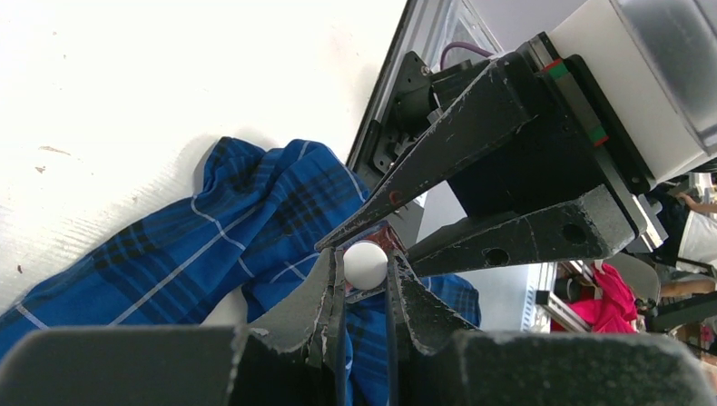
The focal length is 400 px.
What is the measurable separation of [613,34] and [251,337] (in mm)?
125

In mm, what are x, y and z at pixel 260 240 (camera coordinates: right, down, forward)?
(-82, 31, 334)

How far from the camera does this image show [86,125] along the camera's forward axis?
30.1 cm

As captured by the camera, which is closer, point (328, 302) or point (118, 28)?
point (328, 302)

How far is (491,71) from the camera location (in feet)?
0.40

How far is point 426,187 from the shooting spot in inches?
6.17

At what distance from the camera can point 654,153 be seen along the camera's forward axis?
115 mm

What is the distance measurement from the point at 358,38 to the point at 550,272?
2.084ft

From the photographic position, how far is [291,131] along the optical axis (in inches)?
16.58

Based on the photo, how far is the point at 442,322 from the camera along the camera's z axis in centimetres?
7.8

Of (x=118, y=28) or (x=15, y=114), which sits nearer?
(x=15, y=114)

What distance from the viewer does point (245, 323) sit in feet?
1.17

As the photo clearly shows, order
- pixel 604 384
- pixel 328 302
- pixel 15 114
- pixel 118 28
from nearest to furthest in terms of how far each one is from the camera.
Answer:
pixel 604 384
pixel 328 302
pixel 15 114
pixel 118 28

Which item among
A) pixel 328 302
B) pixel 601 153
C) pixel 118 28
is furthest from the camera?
pixel 118 28

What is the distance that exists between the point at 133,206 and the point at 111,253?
0.194 feet

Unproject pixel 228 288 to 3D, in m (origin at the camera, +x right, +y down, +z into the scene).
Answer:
(-0.110, 0.072, 0.334)

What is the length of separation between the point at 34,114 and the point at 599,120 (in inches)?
13.52

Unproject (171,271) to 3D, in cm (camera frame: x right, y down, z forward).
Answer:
(-13.5, 4.9, 28.6)

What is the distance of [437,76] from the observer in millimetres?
534

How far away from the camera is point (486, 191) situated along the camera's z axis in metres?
0.16

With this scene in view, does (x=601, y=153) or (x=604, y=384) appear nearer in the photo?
(x=604, y=384)

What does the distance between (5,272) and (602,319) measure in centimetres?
103.9

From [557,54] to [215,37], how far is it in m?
0.34
